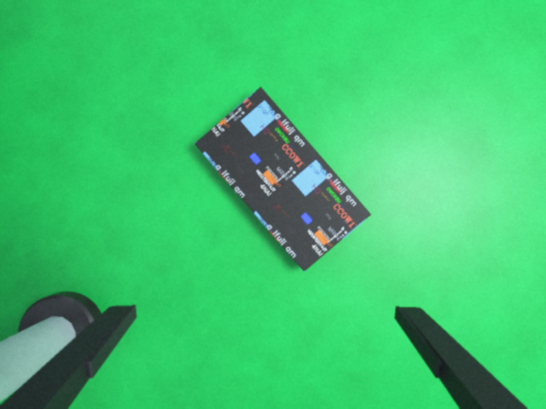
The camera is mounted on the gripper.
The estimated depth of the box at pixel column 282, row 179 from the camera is 34 centimetres.
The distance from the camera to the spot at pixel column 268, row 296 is 37 centimetres.
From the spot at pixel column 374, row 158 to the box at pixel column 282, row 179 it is 11 centimetres.
